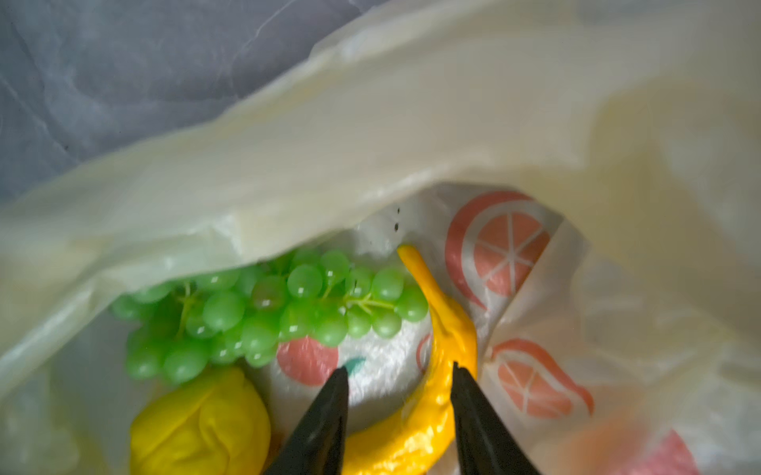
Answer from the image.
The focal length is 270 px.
fingers to the banana at 448,329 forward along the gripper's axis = 0.042m
lateral correction for the banana at 448,329 = right
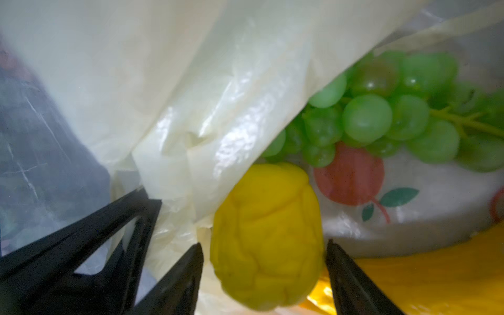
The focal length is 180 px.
lateral correction for the banana at 436,275 = right
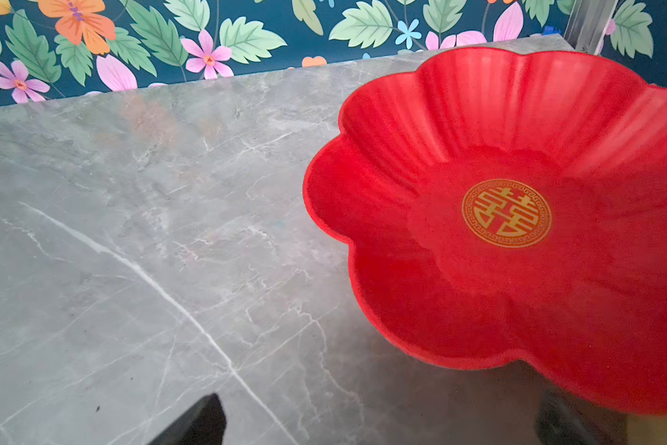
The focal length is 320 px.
lateral correction for the red flower-shaped plastic plate at 495,98 = right
